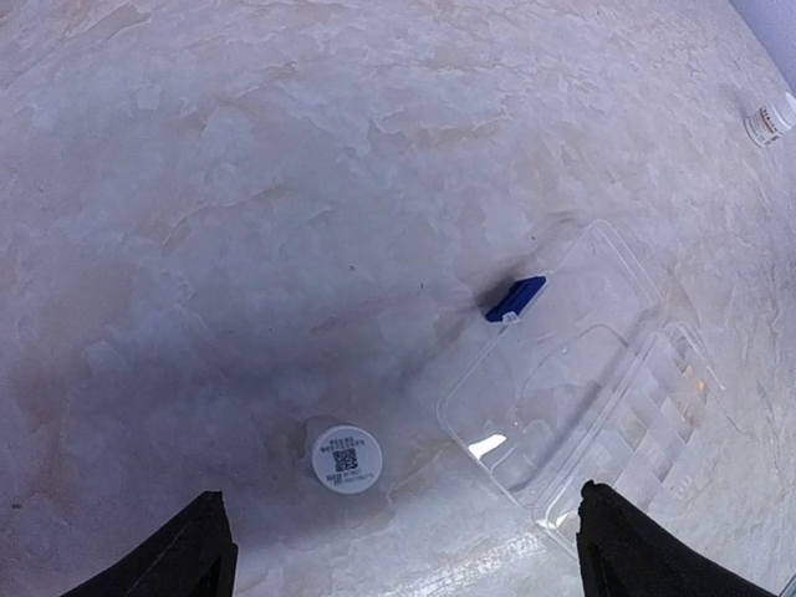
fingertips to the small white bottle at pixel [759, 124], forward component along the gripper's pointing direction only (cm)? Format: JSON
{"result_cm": 27.0}
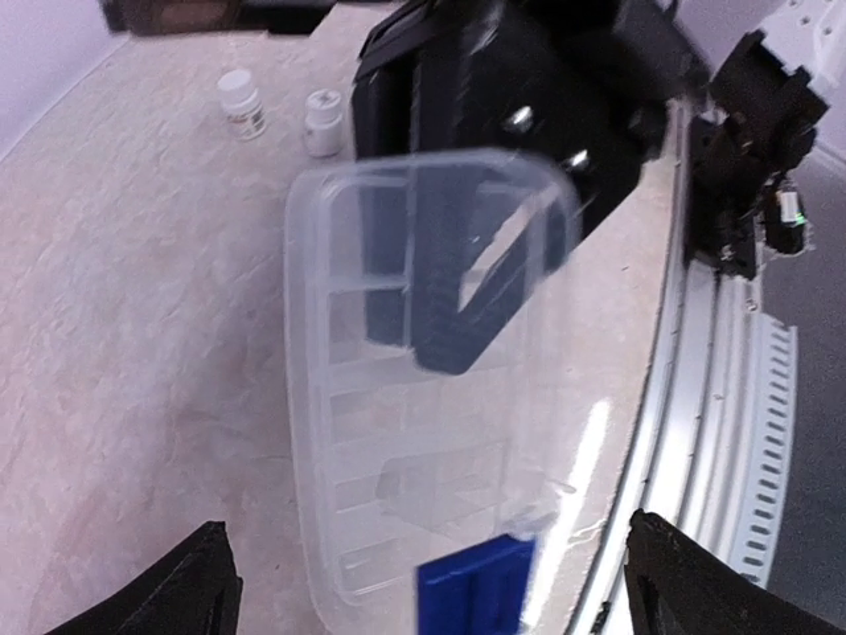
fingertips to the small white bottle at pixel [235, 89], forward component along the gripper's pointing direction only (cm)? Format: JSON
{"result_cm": 31.0}
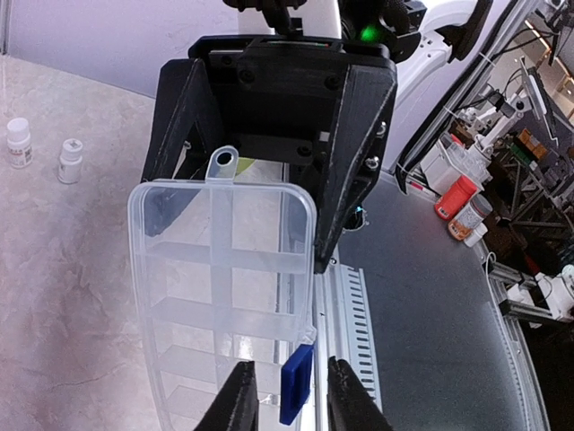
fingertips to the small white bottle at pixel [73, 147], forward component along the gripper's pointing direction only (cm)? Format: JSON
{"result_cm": 24.6}
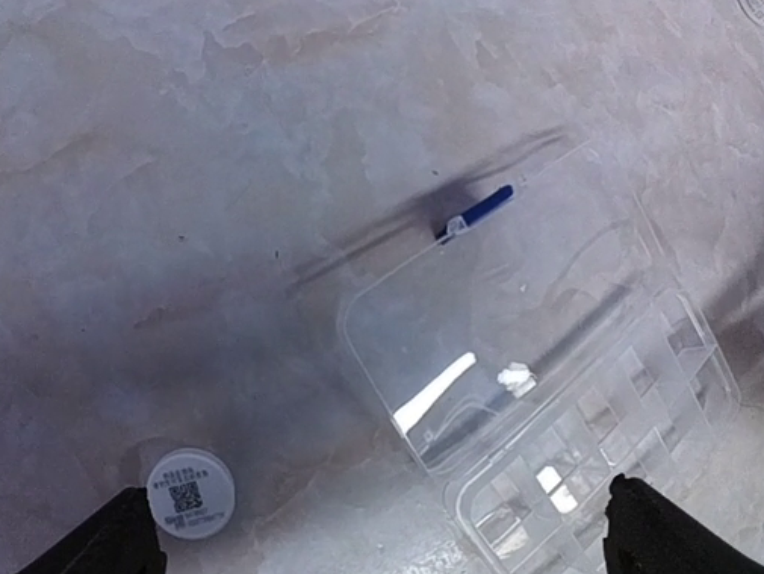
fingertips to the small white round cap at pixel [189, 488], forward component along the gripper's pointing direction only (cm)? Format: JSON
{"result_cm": 2.9}
